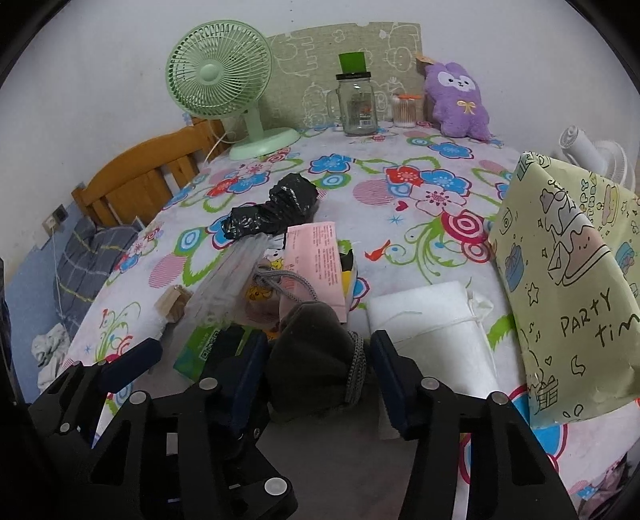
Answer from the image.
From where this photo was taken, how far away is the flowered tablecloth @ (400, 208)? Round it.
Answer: About 10 inches.
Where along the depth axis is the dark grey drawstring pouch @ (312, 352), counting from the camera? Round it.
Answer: About 4 inches.
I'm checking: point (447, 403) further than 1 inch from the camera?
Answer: Yes.
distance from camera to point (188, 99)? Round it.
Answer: About 13 inches.
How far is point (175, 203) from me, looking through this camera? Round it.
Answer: About 15 inches.
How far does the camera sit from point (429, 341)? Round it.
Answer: About 5 inches.
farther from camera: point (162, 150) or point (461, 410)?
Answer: Point (162, 150).
